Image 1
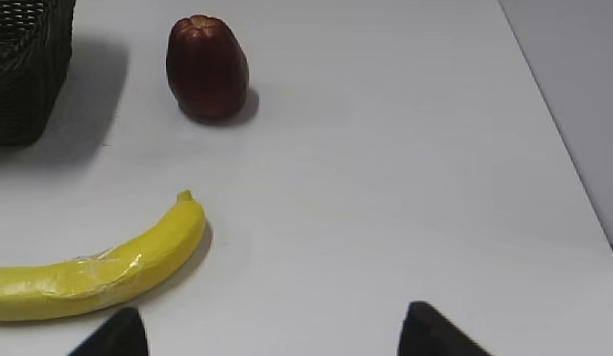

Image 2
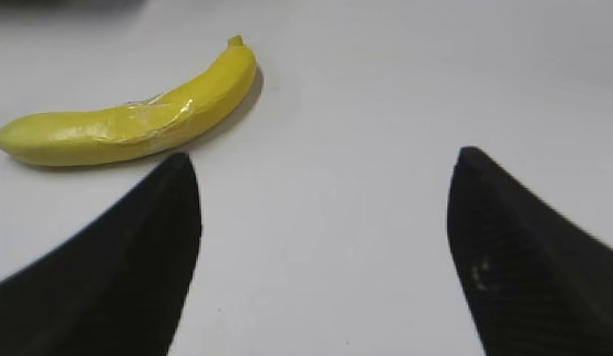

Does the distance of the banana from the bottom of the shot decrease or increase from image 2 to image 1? decrease
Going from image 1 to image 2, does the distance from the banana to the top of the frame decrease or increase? decrease
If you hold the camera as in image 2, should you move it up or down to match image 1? up
